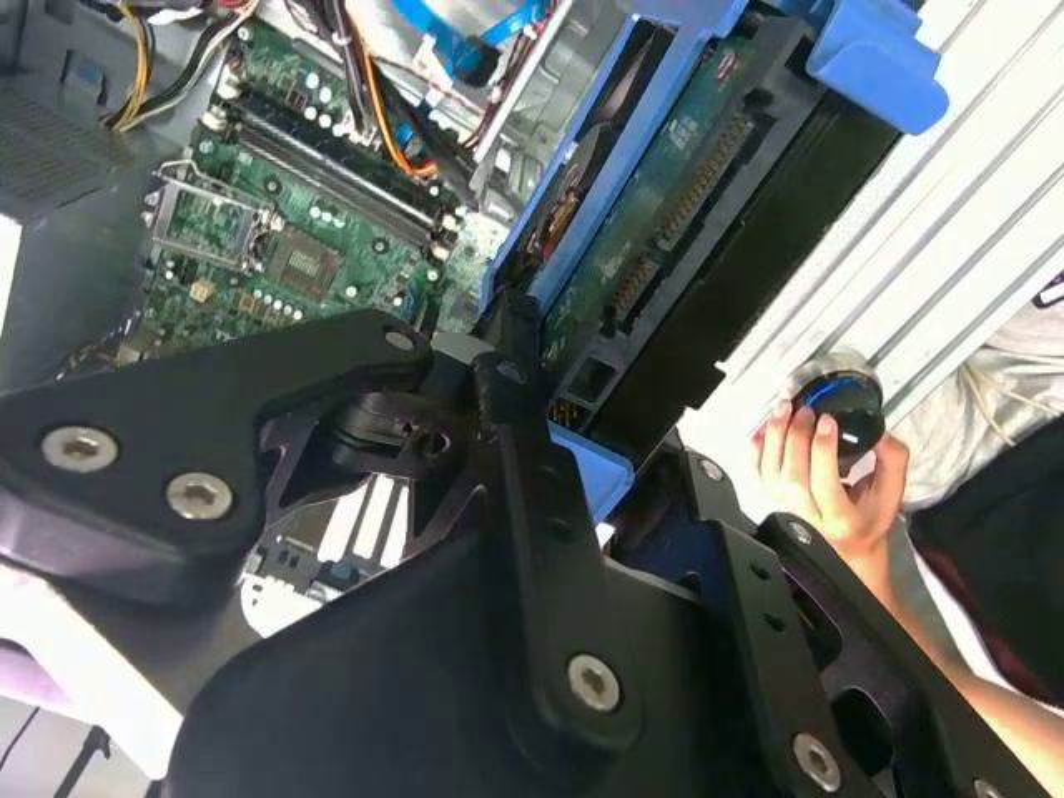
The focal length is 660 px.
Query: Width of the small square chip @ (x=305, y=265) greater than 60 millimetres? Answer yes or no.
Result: no
